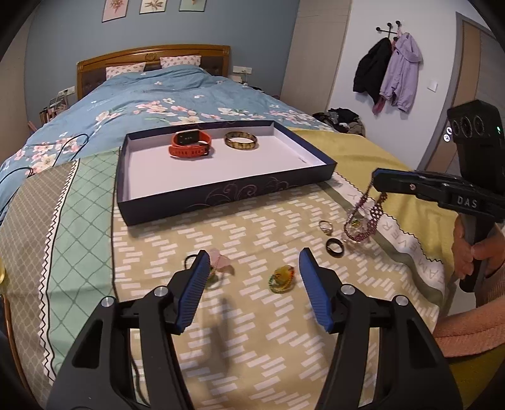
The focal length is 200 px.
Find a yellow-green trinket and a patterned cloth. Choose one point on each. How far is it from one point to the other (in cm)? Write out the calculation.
Yellow-green trinket: pixel (282, 278), depth ≈ 14.9 cm
Patterned cloth: pixel (252, 331), depth ≈ 11.9 cm
Gap across the image ≈ 4.0 cm
Depth gap = 14.9 − 11.9 = 3.0 cm
Distance = √(gap across the image² + depth gap²) = √(4.0² + 3.0²) = 5.0 cm
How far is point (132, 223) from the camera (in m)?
0.17
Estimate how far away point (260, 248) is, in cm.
18.1
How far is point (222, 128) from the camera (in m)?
0.35
